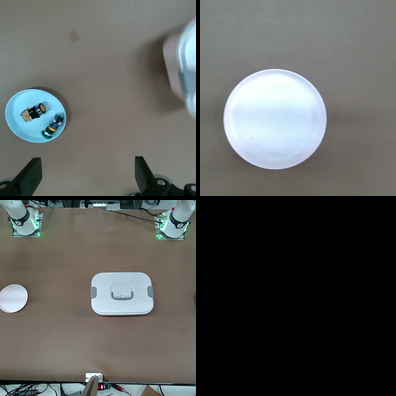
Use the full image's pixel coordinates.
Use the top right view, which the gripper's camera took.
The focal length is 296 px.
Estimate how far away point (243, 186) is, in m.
0.572
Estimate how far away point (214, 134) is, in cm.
55.3
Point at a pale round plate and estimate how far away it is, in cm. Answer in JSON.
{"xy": [275, 117], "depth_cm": 54.9}
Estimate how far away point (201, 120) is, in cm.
54.7
